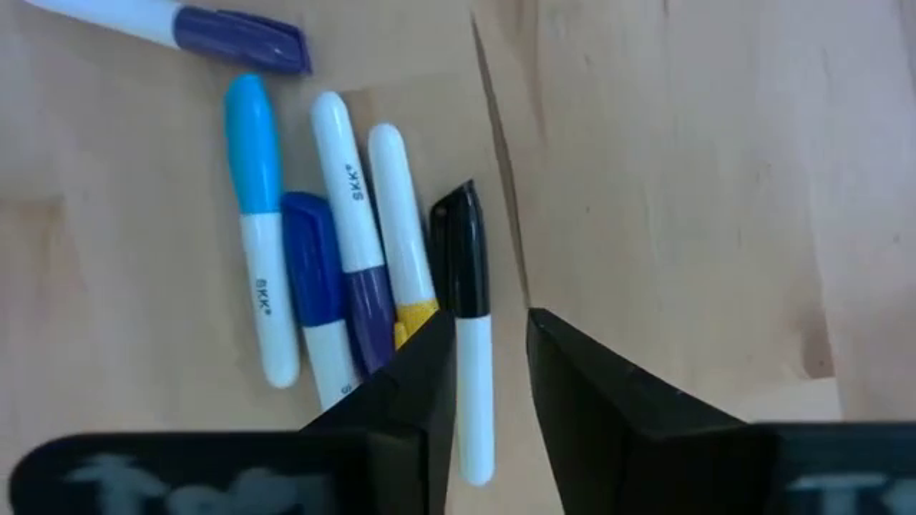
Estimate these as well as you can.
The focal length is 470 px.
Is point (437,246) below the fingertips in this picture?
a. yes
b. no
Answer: b. no
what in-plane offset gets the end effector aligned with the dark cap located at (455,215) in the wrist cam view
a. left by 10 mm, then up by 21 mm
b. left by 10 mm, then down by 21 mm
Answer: a. left by 10 mm, then up by 21 mm
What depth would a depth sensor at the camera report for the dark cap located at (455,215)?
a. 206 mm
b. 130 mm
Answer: b. 130 mm
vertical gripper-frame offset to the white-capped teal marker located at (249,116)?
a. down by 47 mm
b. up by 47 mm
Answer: b. up by 47 mm
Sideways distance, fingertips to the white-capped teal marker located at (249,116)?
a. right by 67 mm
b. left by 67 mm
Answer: b. left by 67 mm
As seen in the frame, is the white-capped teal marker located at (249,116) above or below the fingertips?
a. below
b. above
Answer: b. above
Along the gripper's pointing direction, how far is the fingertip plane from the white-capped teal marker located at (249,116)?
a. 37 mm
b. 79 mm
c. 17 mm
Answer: a. 37 mm
